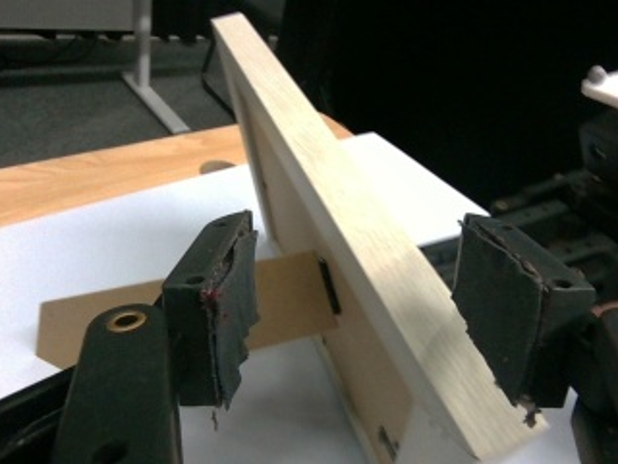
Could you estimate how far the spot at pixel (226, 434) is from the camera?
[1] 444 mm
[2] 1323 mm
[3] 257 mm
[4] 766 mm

3

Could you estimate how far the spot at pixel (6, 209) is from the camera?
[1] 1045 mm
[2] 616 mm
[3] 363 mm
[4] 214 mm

3

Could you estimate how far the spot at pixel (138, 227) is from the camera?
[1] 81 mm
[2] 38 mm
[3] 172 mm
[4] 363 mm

4

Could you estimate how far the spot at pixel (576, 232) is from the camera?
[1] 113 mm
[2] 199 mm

2

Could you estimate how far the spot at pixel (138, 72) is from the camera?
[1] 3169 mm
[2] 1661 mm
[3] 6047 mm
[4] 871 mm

2

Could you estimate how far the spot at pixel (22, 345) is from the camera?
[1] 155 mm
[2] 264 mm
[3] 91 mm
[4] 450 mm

2

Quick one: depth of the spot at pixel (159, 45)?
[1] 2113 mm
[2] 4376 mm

1

